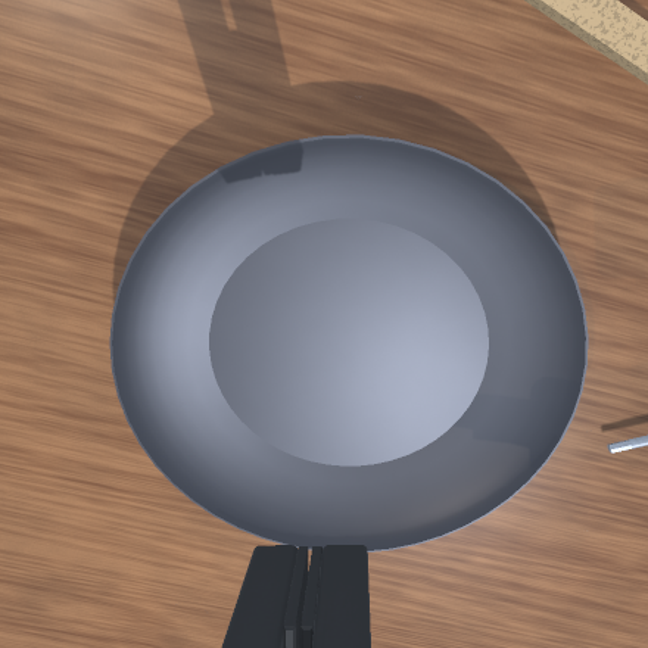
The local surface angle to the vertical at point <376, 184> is 65°.
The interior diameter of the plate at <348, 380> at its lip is 7.9 inches.
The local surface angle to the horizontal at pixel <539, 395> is 31°.
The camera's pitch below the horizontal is 64°.
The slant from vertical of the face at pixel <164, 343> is 64°.
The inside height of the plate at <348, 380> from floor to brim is 0.9 inches.
